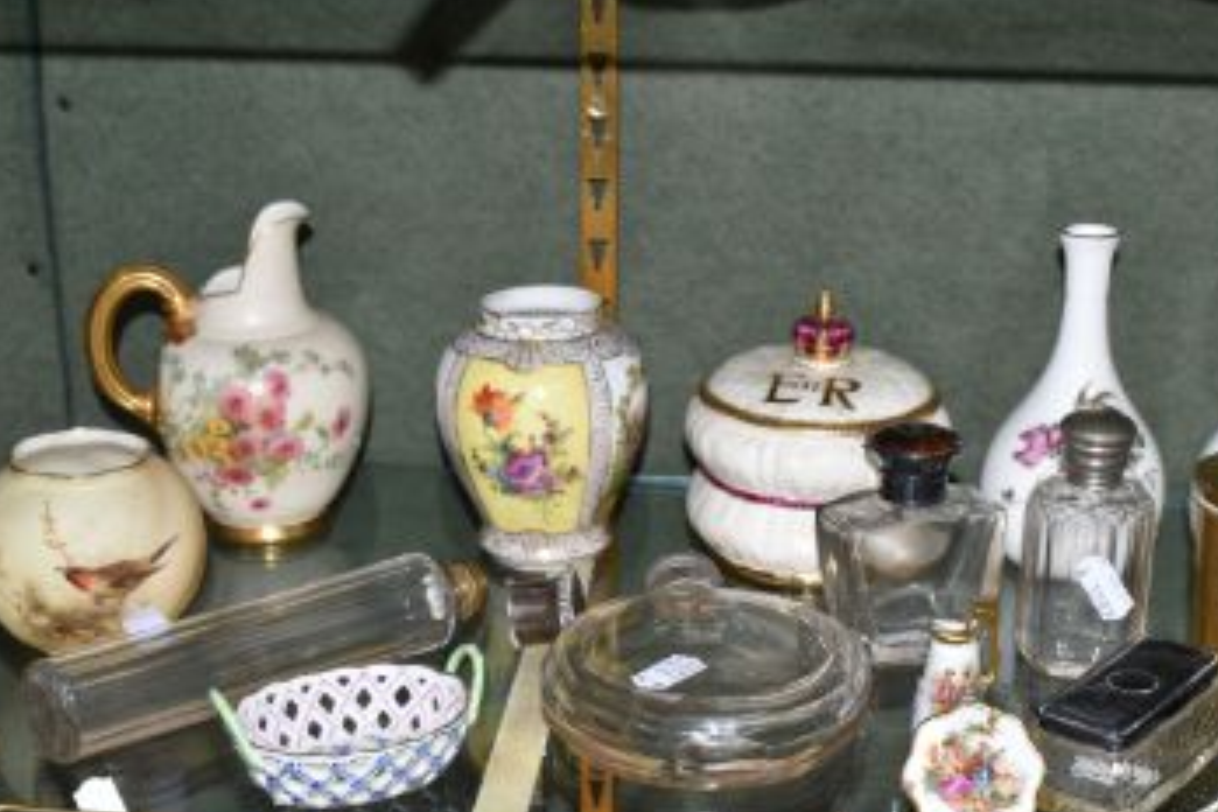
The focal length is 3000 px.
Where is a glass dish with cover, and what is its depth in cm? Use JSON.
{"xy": [708, 694], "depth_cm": 122.8}
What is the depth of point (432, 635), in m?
1.324
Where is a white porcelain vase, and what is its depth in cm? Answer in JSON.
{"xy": [246, 386], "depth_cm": 136.0}
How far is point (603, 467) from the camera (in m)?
1.350
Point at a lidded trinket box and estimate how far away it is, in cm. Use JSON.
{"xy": [792, 442], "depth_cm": 132.3}
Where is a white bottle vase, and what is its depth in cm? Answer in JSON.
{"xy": [1069, 386], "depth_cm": 135.5}
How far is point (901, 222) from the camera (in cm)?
142.9
